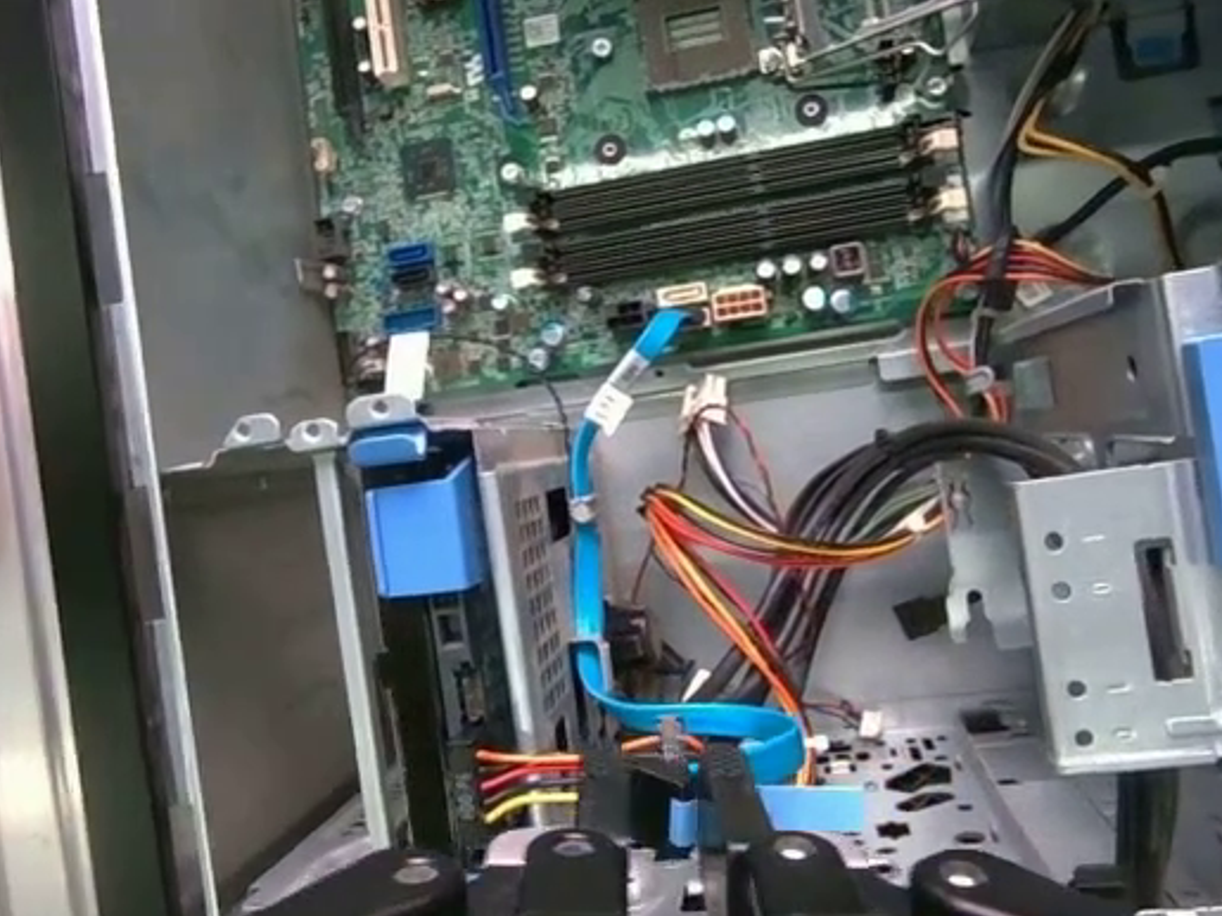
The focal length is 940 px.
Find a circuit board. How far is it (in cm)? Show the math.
Pixel: (568, 134)
Opposite edges: (312, 121), (948, 75)
Size in the image = √((948 - 312)² + (121 - 75)²) = 638 px
Actual size ≈ 24.5 cm
Distance = focal length · actual size / size in the image = 940 · 24.5 / 638 = 36.1 cm
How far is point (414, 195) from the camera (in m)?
0.369
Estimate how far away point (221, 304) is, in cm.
30.7
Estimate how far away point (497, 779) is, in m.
0.217
